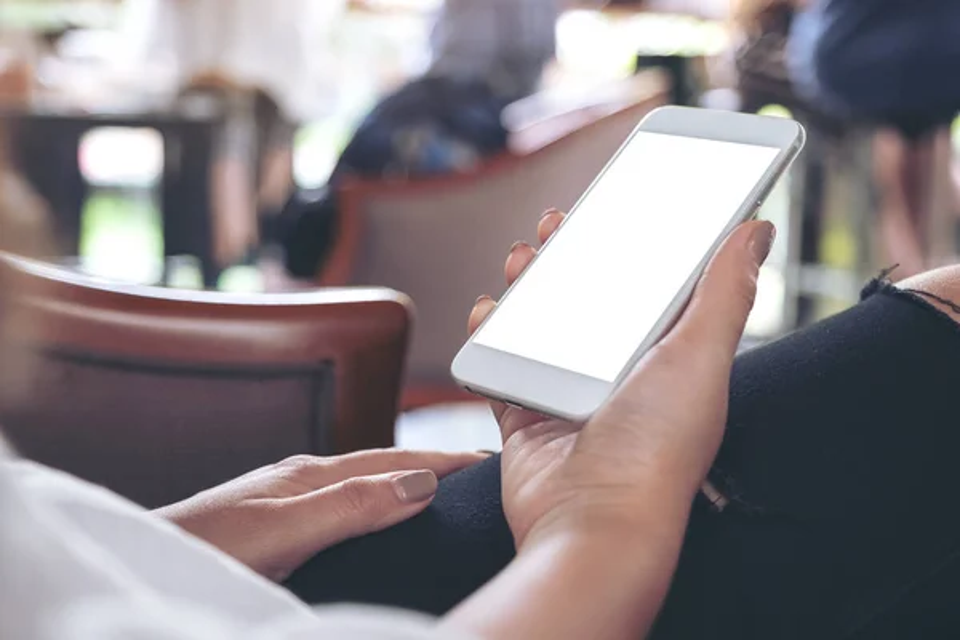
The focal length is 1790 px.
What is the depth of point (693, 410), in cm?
46.7
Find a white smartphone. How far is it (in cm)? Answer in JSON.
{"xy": [624, 258], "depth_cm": 55.5}
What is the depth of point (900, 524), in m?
0.47
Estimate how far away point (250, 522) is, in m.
0.52
